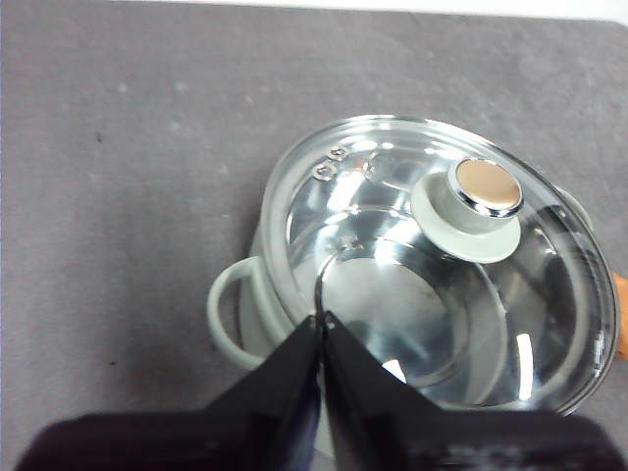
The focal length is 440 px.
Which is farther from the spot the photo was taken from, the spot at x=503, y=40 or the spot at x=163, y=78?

The spot at x=503, y=40.

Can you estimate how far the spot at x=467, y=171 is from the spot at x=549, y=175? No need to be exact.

Approx. 16 in.

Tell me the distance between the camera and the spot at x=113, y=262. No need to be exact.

Approx. 15 in.

